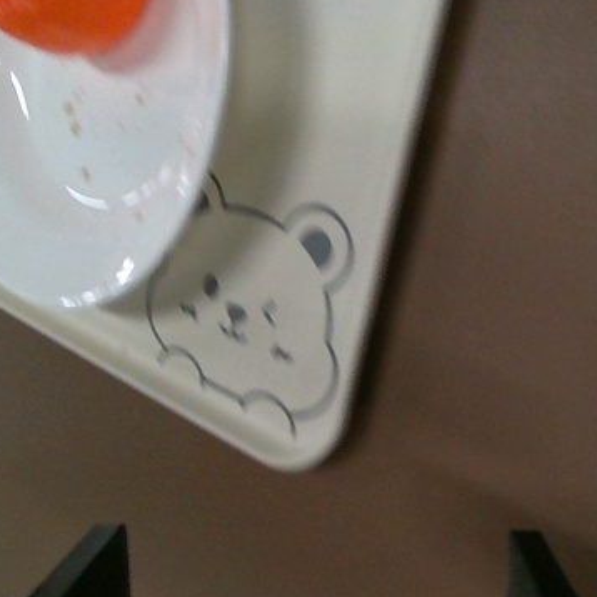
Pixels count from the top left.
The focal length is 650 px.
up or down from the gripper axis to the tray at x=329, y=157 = up
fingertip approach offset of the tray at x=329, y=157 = 10.5 centimetres
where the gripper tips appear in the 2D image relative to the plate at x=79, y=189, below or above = below
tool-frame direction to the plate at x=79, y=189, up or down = up
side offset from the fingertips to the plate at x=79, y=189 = left by 13.8 centimetres
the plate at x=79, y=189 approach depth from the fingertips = 18.9 centimetres
